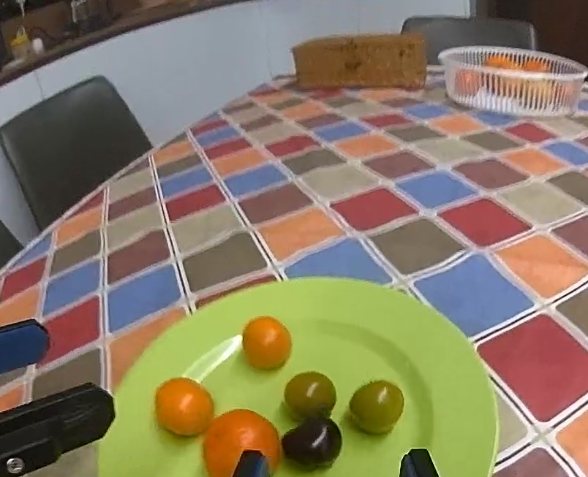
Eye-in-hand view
### What is the distance between the camera and the spot at 77,32, in centimetres? Leave out the unit.
141.7

### Range to the spot at 539,163, in centimetres? Leave out the unit.
47.7

### Which sits in front relative to the camera, the spot at 218,275 or the spot at 257,46?
spot at 218,275

### Tell me how far into the scene the spot at 544,15 sits, measured from the camera. (in centimetres) Leave out the unit.
175.8

### Camera-to-spot at 485,74 range, in centimetres? Leave out the unit.
64.7

### camera to the spot at 494,103 distance pls
(in centimetres) Leave out the unit.
67.1

